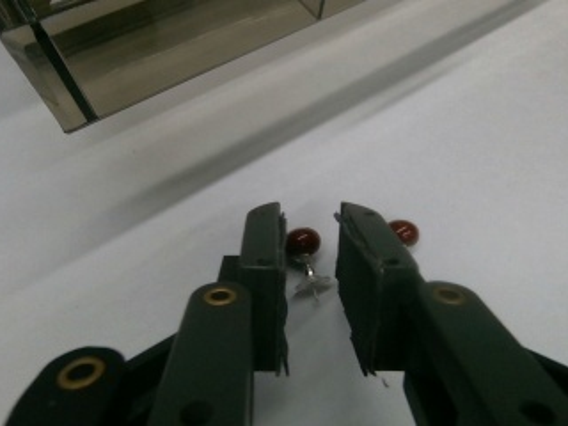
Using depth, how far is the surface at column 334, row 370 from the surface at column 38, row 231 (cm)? 9.9 cm
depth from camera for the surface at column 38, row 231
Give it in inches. 4.6 in
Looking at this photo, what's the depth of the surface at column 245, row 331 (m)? 0.060 m
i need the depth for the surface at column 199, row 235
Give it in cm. 12.0 cm
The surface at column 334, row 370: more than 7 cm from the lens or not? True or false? true
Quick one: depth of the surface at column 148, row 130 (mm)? 138 mm
